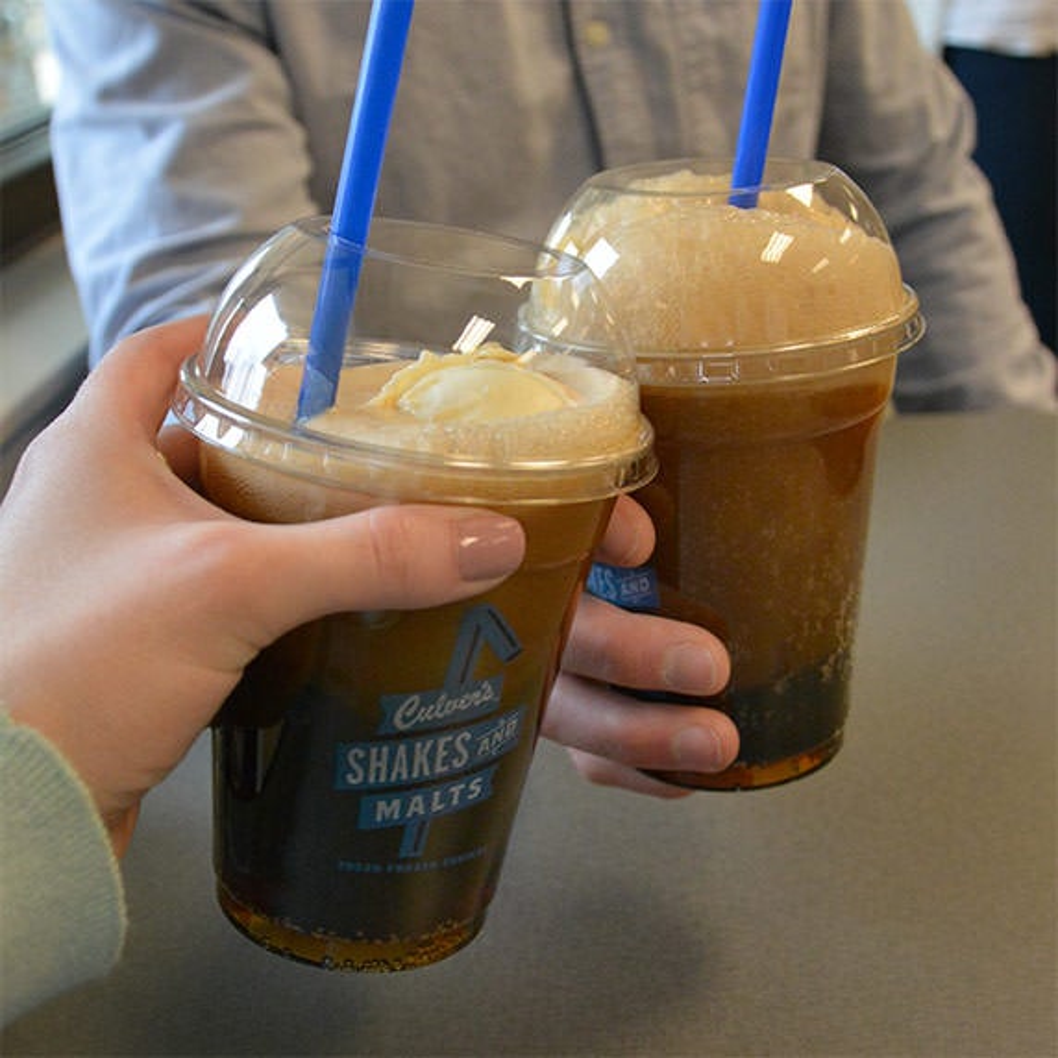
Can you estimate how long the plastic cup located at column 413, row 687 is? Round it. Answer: Roughly 16 centimetres.
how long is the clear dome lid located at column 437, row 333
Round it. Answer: Roughly 9 centimetres.
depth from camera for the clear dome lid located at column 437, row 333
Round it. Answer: Roughly 49 centimetres.
